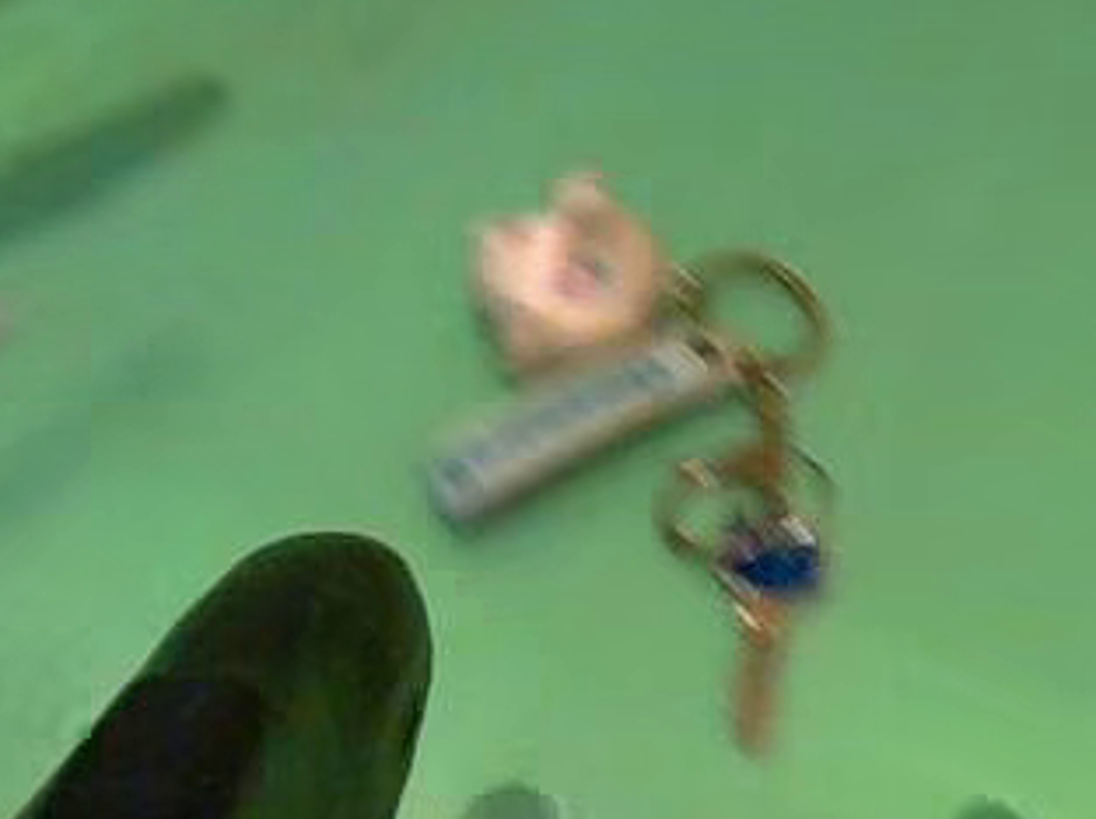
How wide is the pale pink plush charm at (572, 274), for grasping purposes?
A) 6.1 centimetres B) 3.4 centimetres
B
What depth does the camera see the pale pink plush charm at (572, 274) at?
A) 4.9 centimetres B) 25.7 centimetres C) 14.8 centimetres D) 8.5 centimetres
B
